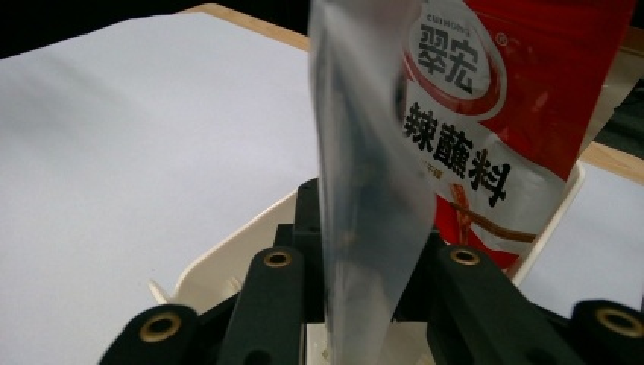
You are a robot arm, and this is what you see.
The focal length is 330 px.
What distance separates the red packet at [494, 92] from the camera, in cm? 14.5
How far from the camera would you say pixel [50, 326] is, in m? 0.225
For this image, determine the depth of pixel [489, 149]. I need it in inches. 6.3
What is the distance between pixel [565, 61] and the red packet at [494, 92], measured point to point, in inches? 1.3
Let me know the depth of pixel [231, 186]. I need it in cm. 31.1
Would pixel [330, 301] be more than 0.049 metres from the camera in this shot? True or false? True
